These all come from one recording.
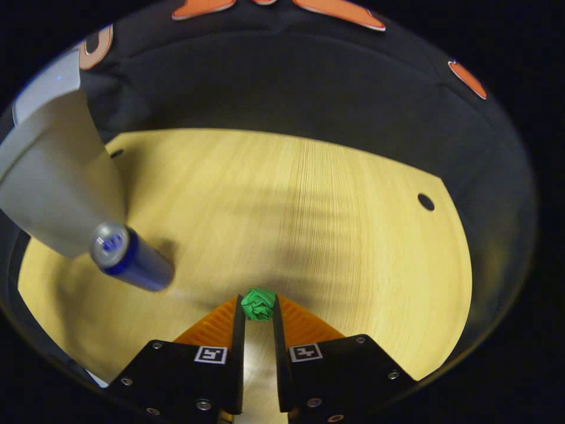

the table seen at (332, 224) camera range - 31 centimeters
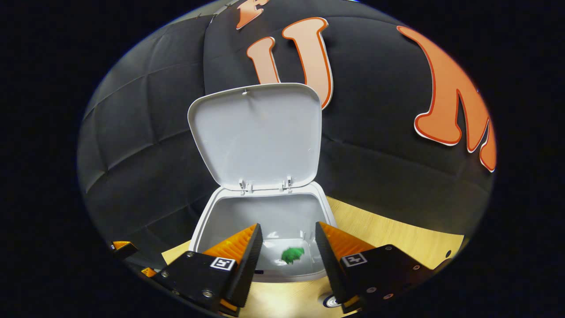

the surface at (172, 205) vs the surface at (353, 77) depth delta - 38 centimeters
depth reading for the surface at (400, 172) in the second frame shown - 38 centimeters
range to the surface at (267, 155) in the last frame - 21 centimeters
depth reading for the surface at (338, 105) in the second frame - 40 centimeters
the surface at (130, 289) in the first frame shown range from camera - 20 centimeters
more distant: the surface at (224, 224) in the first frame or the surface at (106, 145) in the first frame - the surface at (106, 145) in the first frame
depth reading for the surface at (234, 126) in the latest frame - 18 centimeters
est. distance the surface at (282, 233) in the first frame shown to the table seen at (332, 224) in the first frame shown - 9 centimeters
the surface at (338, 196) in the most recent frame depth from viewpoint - 60 centimeters
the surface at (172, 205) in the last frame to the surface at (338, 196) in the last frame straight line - 93 centimeters
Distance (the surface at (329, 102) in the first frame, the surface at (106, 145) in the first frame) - 80 centimeters
